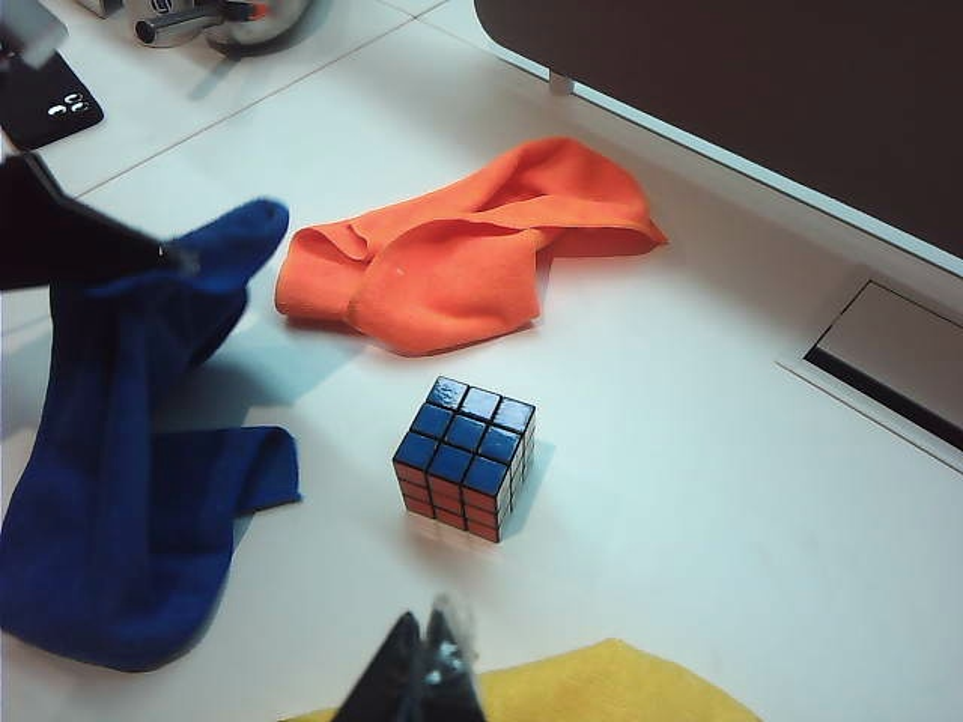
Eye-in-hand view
Query: Taking the cube at (462, 458) as the fixed target, in which direction, right or left, must the yellow cloth at (613, 683) travel within the frame?
Result: left
Query: Tell me whether the cube at (462, 458) needs to go down or up in the image to reach the yellow cloth at (613, 683).
Result: down
